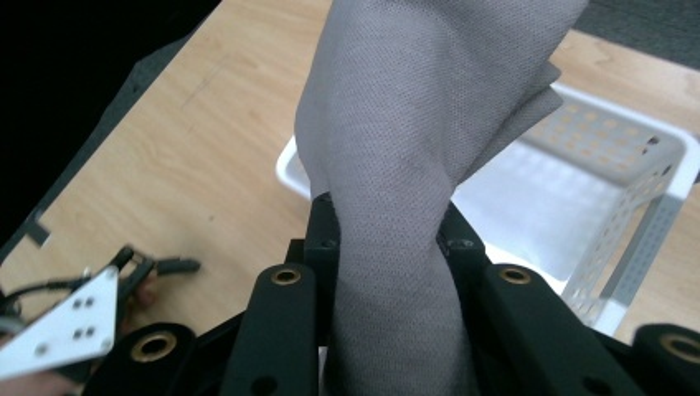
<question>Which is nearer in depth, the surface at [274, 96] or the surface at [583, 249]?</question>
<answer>the surface at [583, 249]</answer>
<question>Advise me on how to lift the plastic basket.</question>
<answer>Grip it by opposite sides of the rim and lift it evenly so that it stays level.</answer>
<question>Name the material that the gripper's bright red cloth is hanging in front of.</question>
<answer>The cloth is grey, not red.</answer>
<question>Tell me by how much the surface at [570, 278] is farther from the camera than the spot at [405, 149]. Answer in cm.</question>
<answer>21.9cm</answer>
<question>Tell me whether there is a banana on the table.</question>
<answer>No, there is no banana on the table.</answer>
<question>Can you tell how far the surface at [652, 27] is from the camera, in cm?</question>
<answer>109.1cm</answer>
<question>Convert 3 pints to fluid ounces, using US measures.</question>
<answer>Three US pints equal 48 US fluid ounces.</answer>
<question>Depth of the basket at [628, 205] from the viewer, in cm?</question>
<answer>29.8cm</answer>
